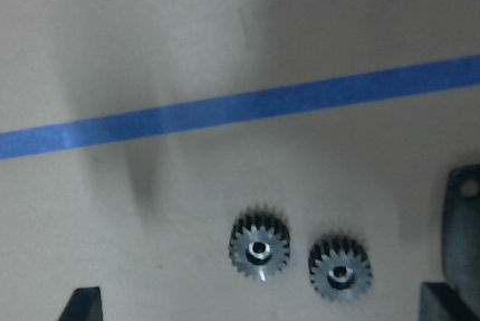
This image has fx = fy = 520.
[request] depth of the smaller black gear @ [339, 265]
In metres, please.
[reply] 0.200
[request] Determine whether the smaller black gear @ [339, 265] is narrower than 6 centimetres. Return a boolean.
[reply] True
